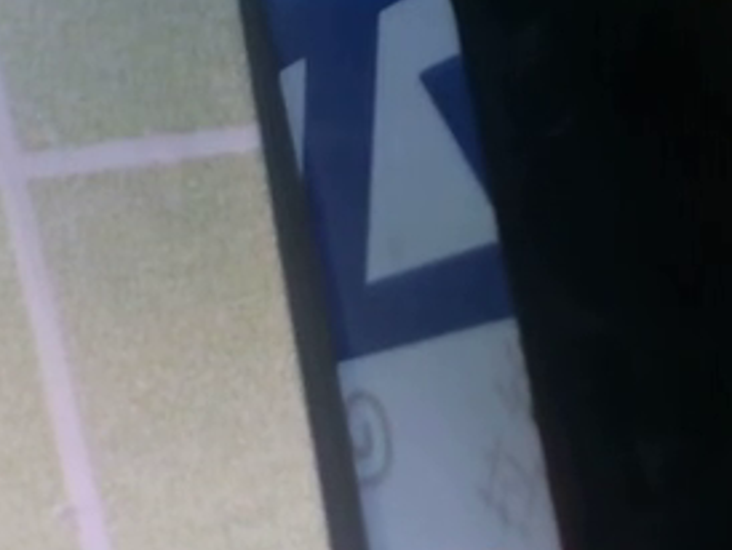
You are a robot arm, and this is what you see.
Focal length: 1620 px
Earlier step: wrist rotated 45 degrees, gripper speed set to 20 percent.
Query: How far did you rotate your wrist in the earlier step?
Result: You rotated your wrist 45 degrees.
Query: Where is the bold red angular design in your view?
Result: The bold angular design is blue, not red, and it is in the upper middle of the view.
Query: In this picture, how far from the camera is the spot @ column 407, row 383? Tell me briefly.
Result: Depth: 15.9 cm.
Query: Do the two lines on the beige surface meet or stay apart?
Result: They meet
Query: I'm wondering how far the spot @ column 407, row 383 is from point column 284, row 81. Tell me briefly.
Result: My estimate is 3.7 cm.
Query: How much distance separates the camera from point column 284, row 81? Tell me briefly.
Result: About 17.4 cm.
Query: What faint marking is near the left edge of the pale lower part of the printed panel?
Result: A grey curled, spiral-like mark
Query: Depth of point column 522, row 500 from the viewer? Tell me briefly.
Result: It's roughly 14.4 cm from the lens.
